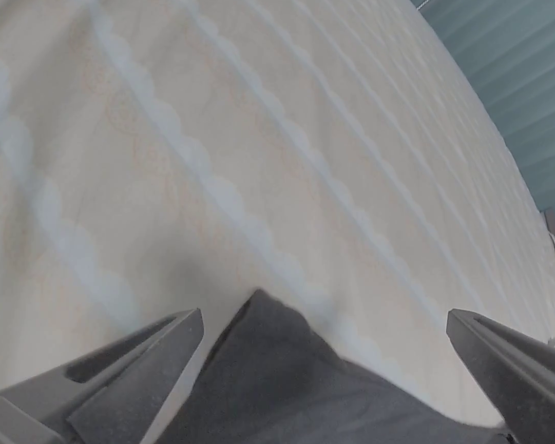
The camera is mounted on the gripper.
The distance from the surface at 170,81 to the surface at 414,339 is 27 cm.
The distance of the surface at 299,161 from the surface at 176,38 is about 13 cm.
Measured point to point, the surface at 512,3 and the surface at 546,196 are 105 cm apart.
